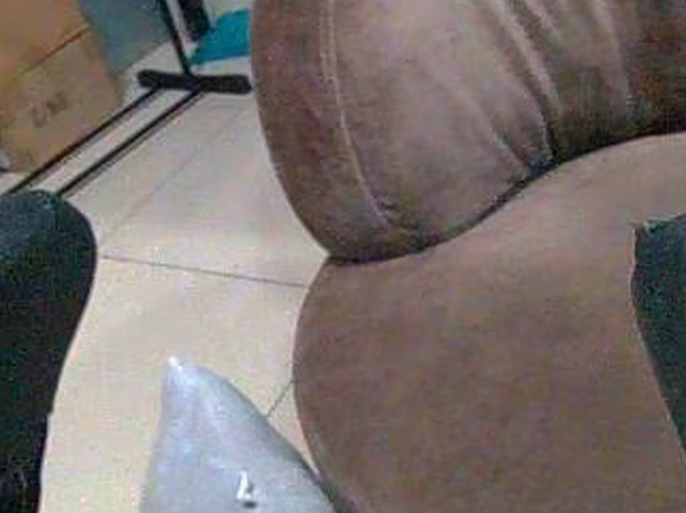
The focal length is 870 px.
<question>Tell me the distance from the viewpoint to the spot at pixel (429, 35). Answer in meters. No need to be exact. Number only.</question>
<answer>0.68</answer>
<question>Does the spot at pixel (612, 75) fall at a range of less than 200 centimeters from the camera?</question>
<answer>Yes</answer>
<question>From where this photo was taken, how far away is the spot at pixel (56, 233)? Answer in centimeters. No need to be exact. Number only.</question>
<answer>9</answer>
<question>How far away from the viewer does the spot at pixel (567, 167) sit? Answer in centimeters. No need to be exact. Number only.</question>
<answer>78</answer>
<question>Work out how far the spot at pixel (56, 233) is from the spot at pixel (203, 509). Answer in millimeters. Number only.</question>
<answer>521</answer>
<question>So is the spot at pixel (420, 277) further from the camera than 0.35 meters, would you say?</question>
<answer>Yes</answer>
